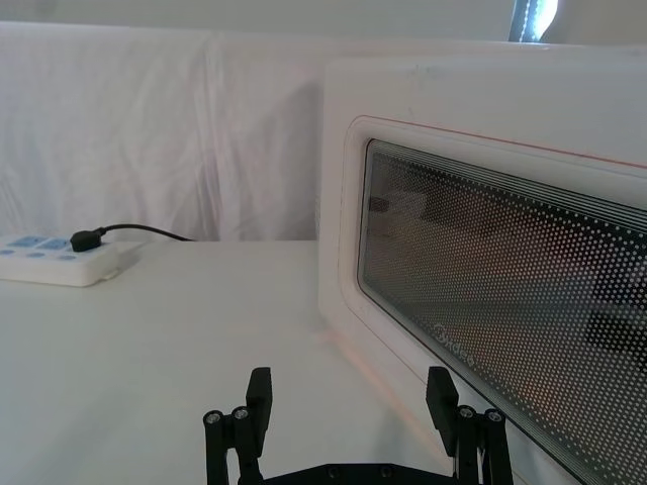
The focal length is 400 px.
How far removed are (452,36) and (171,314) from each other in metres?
0.767

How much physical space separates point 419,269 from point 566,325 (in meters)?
0.100

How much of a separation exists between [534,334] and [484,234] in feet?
0.179

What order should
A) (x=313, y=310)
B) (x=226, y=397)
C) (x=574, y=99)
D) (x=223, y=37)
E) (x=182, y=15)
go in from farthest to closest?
(x=182, y=15) > (x=223, y=37) > (x=313, y=310) > (x=226, y=397) > (x=574, y=99)

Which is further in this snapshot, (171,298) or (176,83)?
(176,83)

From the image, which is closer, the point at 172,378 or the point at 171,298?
the point at 172,378

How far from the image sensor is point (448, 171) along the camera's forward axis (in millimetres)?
225

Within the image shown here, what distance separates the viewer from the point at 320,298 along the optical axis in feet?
1.300

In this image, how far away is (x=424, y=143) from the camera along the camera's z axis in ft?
0.773

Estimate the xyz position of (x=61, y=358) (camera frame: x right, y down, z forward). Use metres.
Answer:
(-0.233, 0.102, 0.348)

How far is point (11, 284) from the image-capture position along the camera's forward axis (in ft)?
1.523

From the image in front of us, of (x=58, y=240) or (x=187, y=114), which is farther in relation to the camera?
(x=187, y=114)

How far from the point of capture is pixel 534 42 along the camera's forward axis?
0.845 metres

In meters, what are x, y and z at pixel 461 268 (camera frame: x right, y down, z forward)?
(0.077, 0.015, 0.229)

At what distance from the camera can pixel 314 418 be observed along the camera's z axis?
0.295 m

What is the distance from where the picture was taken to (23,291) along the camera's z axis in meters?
0.450

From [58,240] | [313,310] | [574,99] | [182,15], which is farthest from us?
[182,15]

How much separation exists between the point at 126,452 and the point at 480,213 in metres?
0.268

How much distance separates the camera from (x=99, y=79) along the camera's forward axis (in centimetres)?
57.7

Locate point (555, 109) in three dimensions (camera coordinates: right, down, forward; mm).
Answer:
(93, -54, 162)

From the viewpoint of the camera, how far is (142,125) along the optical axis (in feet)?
1.983

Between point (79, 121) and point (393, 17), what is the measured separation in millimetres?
606

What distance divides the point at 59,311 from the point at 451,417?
42.1 cm
